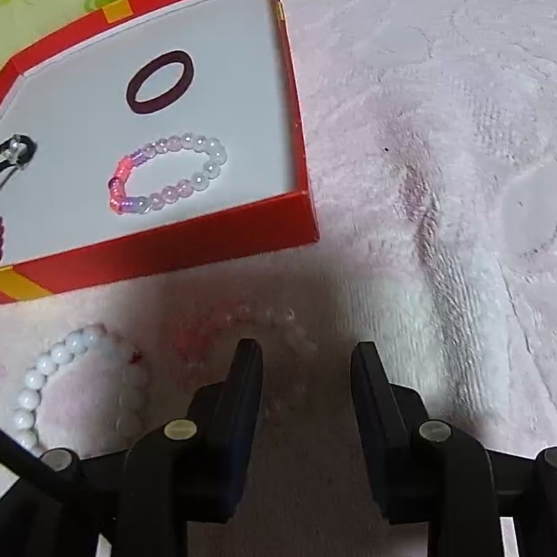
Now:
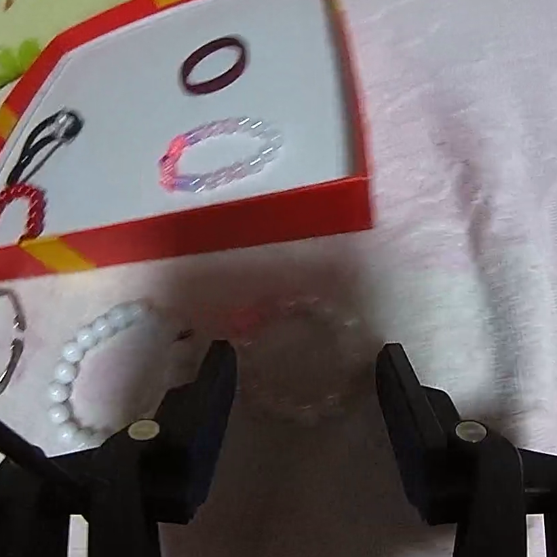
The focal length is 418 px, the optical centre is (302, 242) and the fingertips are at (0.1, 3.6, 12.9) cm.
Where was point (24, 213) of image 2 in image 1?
out of view
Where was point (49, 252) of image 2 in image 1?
[6, 281]
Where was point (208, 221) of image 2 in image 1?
[155, 243]
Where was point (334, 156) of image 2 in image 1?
[276, 169]
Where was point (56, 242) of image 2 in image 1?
[12, 271]
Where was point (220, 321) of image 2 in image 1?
[171, 342]
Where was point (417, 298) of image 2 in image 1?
[365, 308]
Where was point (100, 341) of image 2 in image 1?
[59, 367]
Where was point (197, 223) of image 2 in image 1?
[144, 245]
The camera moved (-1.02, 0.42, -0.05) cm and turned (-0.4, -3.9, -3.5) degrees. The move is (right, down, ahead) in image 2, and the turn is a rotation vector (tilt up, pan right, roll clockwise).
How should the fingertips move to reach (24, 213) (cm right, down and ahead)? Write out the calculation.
In image 1: out of view, so can't triangulate
Depth ~ 21.0 cm
Right of the camera ~ -16.7 cm
Down from the camera ~ -1.8 cm
From the fingertips = (right, down, depth) - fingertips = (-16.7, -1.8, 21.0) - (0.1, 3.6, 12.9) = (-16.8, -5.4, 8.1) cm
If I closed now, would that point be between the fingertips? no
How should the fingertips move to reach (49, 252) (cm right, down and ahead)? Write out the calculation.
In image 1: (6, 281)
Lens distortion: too large to triangulate
Depth ~ 16.1 cm
Right of the camera ~ -11.2 cm
Down from the camera ~ 0.4 cm
From the fingertips = (right, down, depth) - fingertips = (-11.2, 0.4, 16.1) - (0.1, 3.6, 12.9) = (-11.3, -3.2, 3.2) cm
If I closed now, would that point be between the fingertips? no
